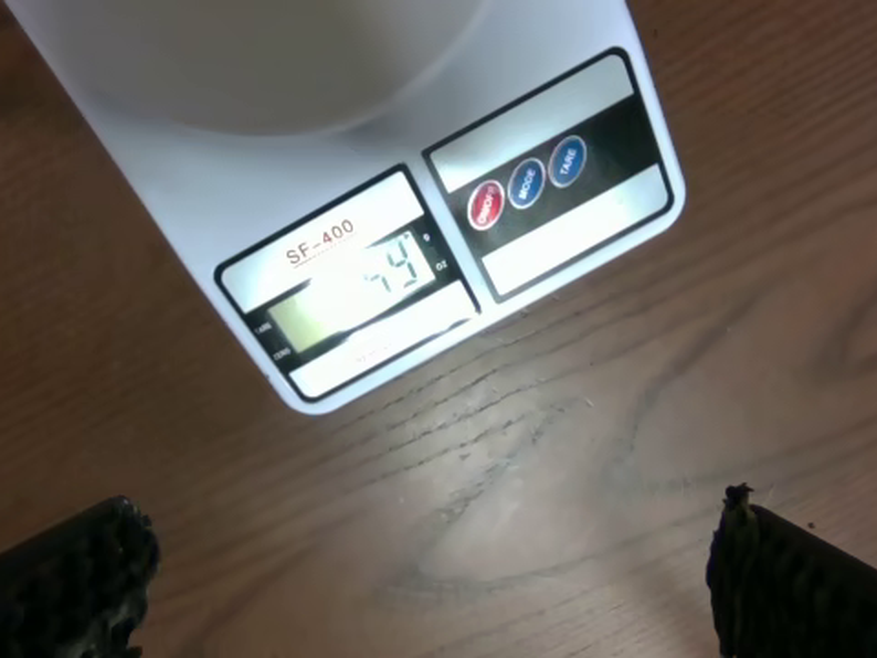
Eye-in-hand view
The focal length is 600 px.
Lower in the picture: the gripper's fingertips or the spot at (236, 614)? the spot at (236, 614)
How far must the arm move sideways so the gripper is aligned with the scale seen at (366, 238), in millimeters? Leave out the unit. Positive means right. -21
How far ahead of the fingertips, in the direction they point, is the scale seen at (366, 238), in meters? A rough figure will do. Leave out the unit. 0.11
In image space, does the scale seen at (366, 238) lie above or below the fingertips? above
